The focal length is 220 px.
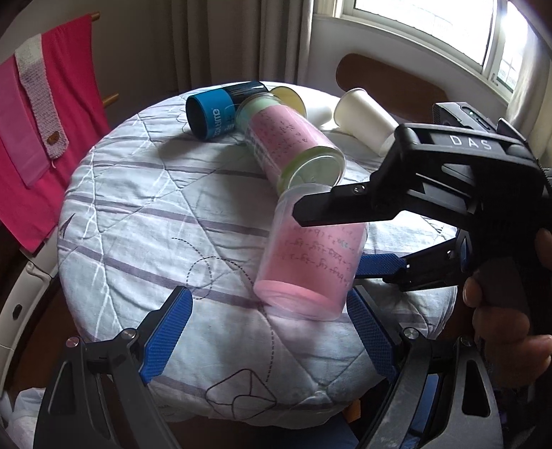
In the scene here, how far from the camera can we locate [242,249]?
17.1cm

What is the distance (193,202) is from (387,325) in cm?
18.5

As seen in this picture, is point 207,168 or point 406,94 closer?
point 207,168

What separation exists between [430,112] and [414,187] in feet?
2.675

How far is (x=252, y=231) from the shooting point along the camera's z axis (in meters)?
0.183

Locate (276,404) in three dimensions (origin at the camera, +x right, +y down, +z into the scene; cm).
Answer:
(0.2, 11.4, 10.6)

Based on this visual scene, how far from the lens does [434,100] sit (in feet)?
1.787

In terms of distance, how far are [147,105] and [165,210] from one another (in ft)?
4.364

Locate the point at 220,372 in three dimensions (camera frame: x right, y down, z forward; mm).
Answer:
(-34, 93, 113)

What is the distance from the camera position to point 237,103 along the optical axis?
0.810ft

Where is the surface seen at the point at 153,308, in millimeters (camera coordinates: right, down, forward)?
(-88, 61, 133)

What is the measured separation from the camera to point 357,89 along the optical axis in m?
0.256

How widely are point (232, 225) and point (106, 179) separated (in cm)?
18.4

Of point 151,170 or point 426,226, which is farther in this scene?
point 151,170

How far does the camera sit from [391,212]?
0.092 metres

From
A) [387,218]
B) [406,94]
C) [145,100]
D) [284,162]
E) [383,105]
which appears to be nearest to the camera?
[387,218]

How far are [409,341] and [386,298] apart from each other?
0.095 meters

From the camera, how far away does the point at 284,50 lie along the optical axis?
0.679 meters

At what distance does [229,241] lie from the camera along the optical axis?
6.88 inches

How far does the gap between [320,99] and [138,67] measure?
1.292m

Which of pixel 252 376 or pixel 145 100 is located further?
pixel 145 100

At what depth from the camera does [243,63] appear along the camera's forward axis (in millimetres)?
783

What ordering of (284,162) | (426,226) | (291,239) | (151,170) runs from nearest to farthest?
(291,239)
(284,162)
(426,226)
(151,170)
